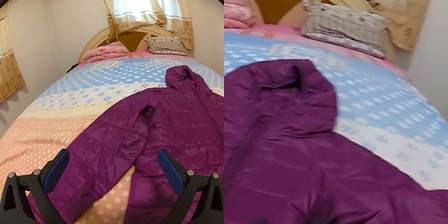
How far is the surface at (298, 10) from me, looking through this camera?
1.6 m
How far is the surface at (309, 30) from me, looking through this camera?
1.4 m
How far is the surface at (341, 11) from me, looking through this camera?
1.5 m
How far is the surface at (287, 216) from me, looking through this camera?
0.2 m
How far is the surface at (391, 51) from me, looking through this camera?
1.7 m
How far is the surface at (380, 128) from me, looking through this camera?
0.5 m
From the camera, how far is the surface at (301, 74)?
0.5 m
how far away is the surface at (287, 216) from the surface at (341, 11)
1.5 m
